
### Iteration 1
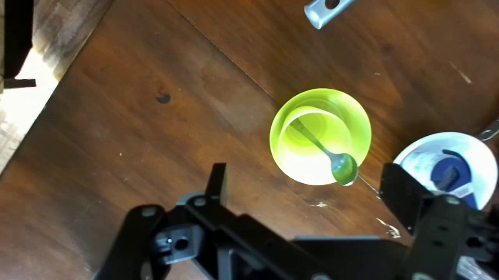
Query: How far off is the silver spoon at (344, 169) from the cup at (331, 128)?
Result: Around 8.8 cm.
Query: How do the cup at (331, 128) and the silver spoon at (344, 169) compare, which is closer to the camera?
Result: The silver spoon.
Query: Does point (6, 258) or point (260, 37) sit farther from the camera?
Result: Point (6, 258).

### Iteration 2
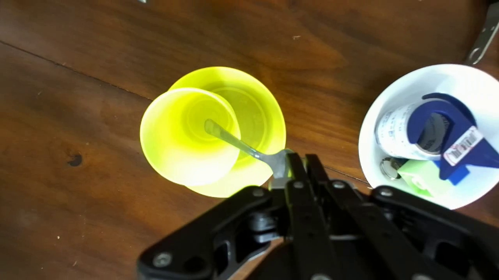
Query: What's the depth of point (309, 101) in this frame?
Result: Around 29.2 cm.
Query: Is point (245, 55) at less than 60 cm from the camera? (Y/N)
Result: Y.

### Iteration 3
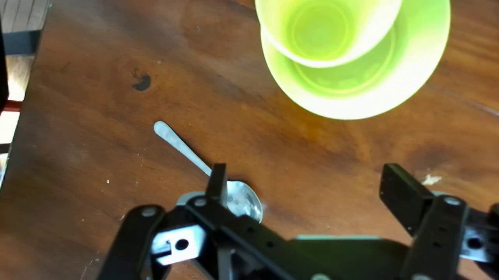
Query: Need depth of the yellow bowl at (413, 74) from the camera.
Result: Around 18.8 cm.
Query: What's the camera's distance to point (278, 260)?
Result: Around 7.6 cm.
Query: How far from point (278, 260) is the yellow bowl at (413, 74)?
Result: Around 16.8 cm.

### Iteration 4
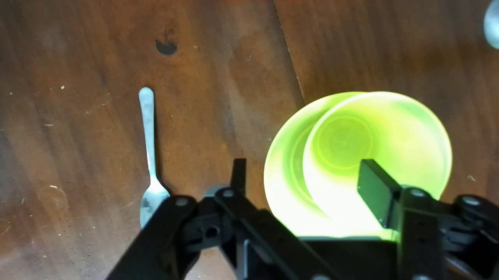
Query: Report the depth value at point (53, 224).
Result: Around 28.7 cm.

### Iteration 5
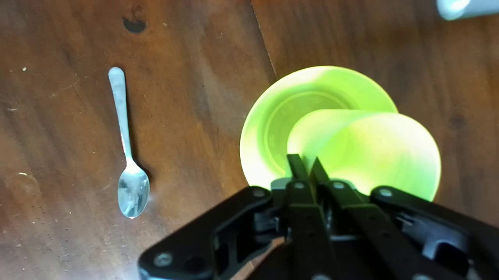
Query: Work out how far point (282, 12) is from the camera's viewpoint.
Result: Around 23.7 cm.
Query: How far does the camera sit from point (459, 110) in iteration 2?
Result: Around 23.6 cm.
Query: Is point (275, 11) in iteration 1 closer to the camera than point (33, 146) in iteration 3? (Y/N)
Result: N.
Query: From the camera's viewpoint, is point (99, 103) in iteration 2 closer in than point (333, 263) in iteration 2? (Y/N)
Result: N.
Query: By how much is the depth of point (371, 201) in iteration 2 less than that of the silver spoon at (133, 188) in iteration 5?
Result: 13.8 cm.
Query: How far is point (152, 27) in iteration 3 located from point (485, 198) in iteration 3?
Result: Around 31.8 cm.
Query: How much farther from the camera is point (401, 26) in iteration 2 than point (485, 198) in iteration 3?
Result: 3.9 cm.
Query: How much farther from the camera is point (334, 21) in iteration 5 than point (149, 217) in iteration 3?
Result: 13.5 cm.
